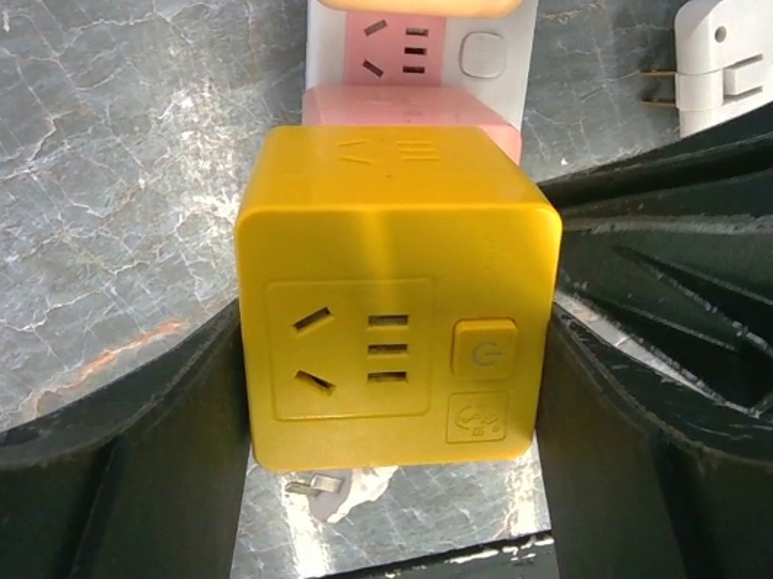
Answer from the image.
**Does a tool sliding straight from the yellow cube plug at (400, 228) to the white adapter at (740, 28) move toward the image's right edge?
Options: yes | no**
yes

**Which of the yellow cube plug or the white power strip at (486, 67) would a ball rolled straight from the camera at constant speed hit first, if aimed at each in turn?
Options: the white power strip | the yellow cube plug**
the yellow cube plug

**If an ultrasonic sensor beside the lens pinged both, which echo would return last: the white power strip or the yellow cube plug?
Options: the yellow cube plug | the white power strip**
the white power strip

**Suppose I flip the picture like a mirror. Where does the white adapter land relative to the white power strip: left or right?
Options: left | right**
left

